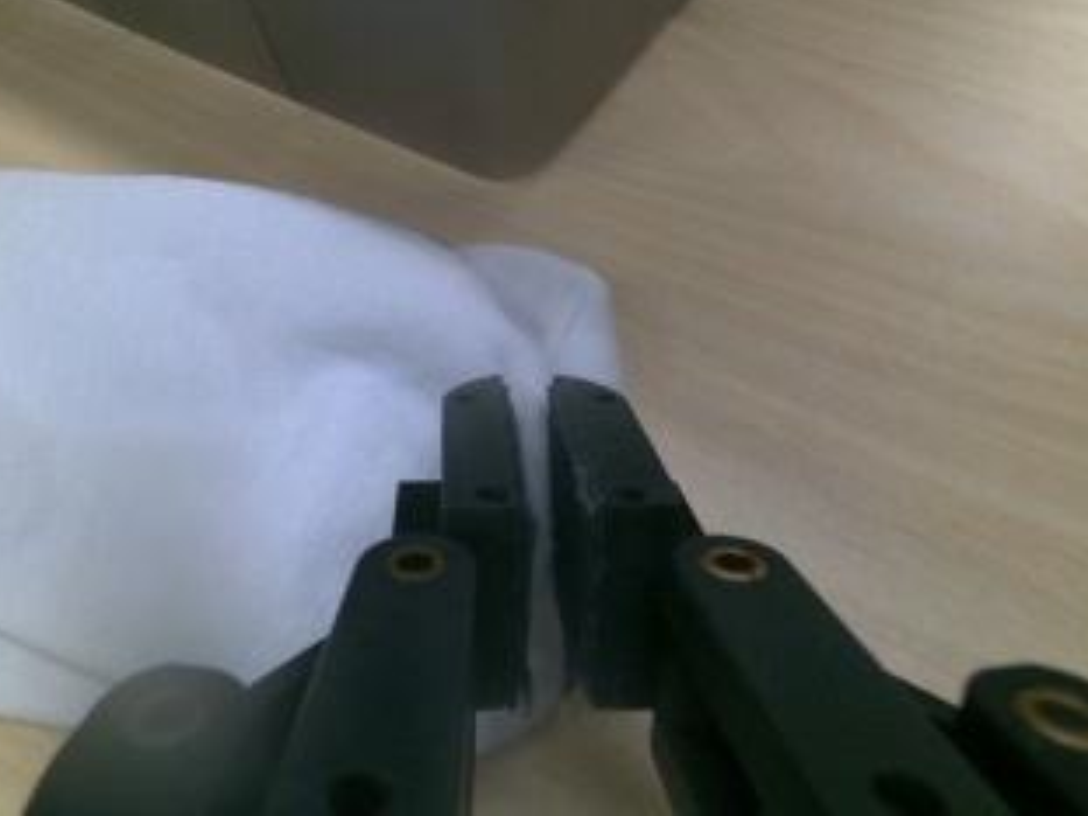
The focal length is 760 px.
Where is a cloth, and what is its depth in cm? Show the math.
Location: (82, 383)
Endpoints: (11, 717), (173, 180)
Span in the image = sqrt((173 - 11)^2 + (717 - 180)^2) = 561 px
True span ≈ 9.0 cm
Depth = focal length * true span / span in the image = 760 * 9.0 / 561 = 12.2 cm
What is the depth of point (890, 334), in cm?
12.4
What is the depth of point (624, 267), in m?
0.135
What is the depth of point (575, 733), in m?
0.096
